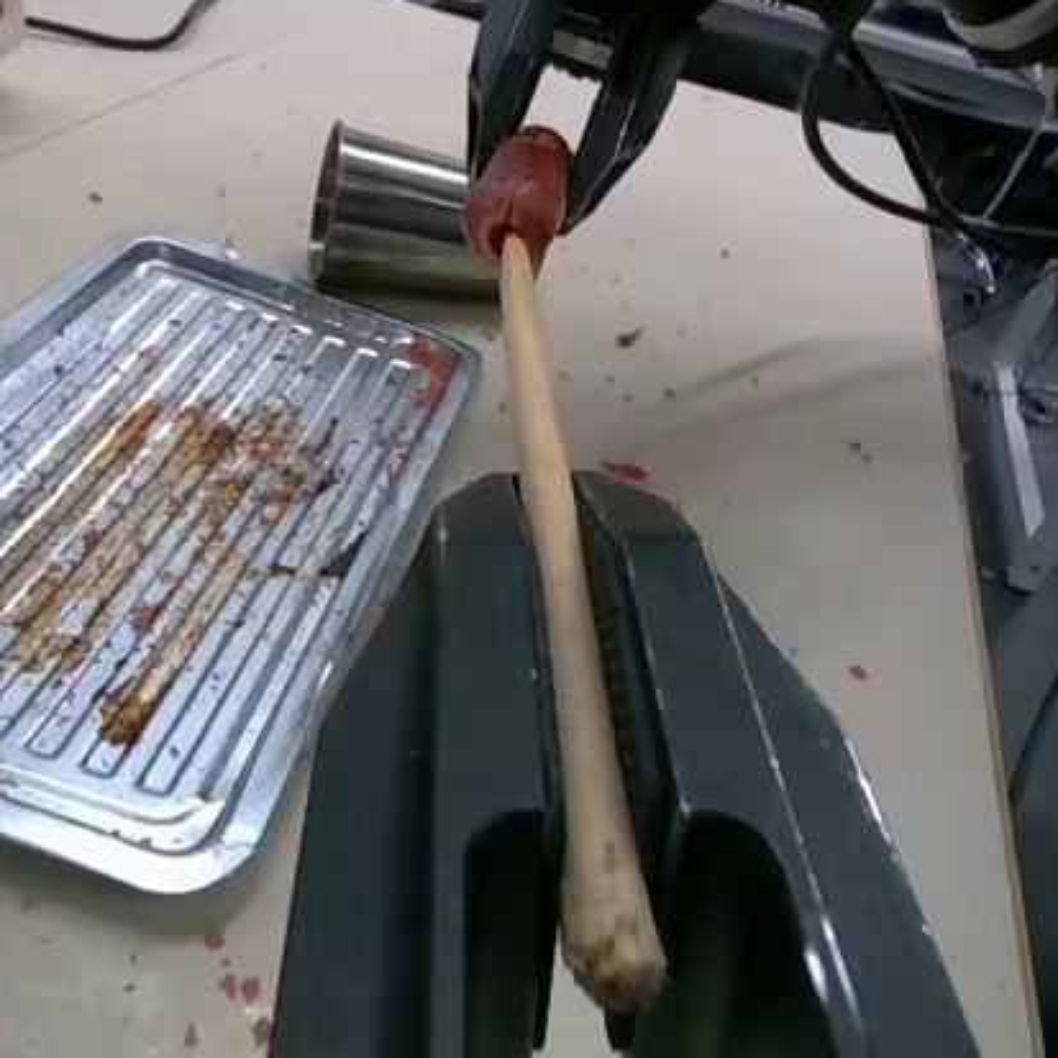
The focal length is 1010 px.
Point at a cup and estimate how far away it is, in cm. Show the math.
Position in the image: (393, 211)
Edges: (400, 288), (410, 147)
Size in pixels = sqrt((410 - 400)^2 + (288 - 147)^2) = 141 px
Real size ≈ 5.2 cm
Depth = focal length * real size / size in pixels = 1010 * 5.2 / 141 = 37.2 cm
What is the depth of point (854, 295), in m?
0.459
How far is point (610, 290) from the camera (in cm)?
41.9
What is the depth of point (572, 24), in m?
0.245
